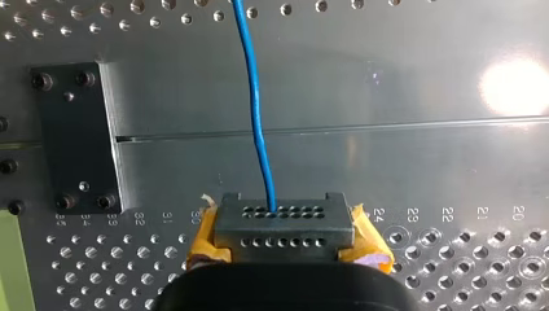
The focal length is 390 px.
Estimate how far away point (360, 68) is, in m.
0.226
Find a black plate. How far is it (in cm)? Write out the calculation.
Position in the image: (78, 136)
Edge pixels: (63, 65), (87, 213)
Apparent size = √((87 − 63)² + (213 − 65)²) = 150 px
Real size ≈ 9.8 cm
Depth = focal length × real size / apparent size = 390 × 9.8 / 150 = 25.5 cm
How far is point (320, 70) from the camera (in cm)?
22.9
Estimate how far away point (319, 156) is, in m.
0.241
